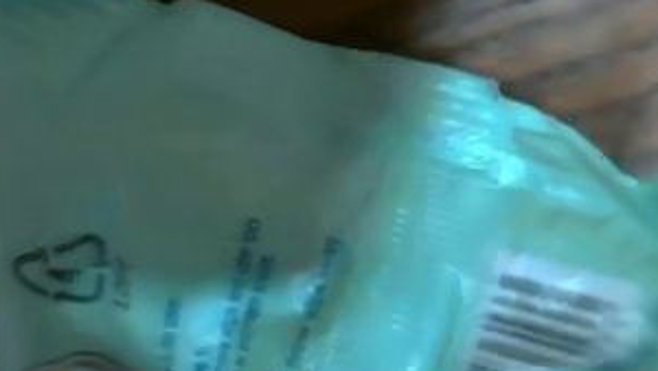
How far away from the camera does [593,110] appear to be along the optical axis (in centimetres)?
8.3

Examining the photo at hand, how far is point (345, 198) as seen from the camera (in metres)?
0.07

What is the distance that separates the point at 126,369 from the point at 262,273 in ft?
0.07

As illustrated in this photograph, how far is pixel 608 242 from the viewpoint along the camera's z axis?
75 mm

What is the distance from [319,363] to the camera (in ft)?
0.26

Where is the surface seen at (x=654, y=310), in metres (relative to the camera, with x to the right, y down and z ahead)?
(0.037, 0.014, 0.077)

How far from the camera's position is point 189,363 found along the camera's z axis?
0.268ft

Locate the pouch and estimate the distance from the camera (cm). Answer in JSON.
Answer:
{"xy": [365, 345], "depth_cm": 7.9}

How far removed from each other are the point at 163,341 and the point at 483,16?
50 millimetres

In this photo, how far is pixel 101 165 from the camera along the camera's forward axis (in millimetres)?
76

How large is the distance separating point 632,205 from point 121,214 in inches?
2.19

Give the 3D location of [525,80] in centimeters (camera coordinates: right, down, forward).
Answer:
(2.3, -1.2, 8.1)

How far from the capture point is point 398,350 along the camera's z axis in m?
0.08

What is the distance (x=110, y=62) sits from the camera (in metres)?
0.07
